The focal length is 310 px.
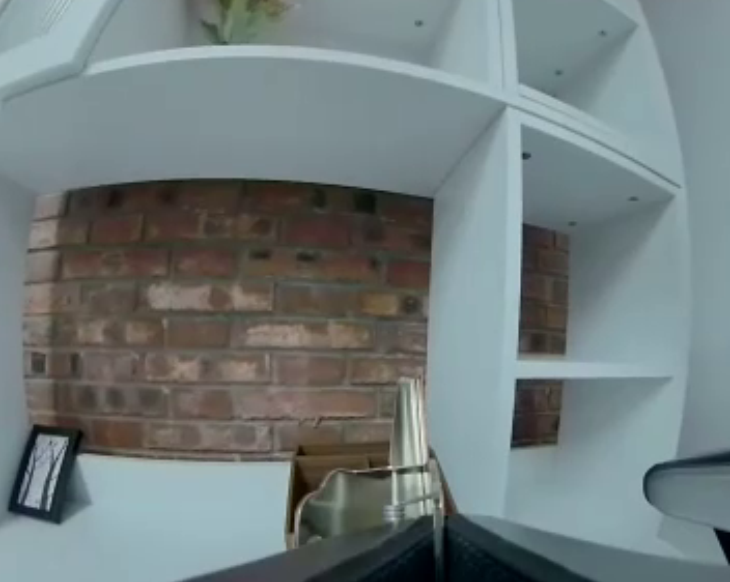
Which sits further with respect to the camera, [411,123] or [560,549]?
[411,123]

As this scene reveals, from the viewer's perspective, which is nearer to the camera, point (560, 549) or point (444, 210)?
point (560, 549)

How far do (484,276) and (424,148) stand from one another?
18.8 cm

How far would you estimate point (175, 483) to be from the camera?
15.91 inches

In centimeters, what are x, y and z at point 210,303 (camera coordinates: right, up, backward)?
(-26.2, -1.4, -53.0)

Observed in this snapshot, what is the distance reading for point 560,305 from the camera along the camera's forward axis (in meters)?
0.59

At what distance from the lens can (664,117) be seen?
0.32 m

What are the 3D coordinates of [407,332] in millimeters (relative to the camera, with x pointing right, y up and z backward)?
(74, -72, -551)

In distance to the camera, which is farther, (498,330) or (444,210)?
(444,210)

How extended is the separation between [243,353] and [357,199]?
32.9cm

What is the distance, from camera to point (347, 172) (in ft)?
1.52

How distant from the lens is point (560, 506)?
36.4 centimetres

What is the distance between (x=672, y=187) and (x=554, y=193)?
16.5 cm

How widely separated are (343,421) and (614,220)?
57.0 centimetres

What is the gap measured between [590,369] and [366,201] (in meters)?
0.46

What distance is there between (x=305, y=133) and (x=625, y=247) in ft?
1.54

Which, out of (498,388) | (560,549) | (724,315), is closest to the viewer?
(560,549)

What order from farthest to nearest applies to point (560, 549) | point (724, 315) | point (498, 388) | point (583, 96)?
1. point (583, 96)
2. point (724, 315)
3. point (498, 388)
4. point (560, 549)

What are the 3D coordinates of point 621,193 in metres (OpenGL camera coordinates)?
(0.332, 0.151, -0.340)

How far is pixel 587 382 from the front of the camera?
42.2cm

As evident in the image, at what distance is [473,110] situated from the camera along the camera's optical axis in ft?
0.97

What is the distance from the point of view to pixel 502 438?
233mm

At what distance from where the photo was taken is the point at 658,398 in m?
0.28
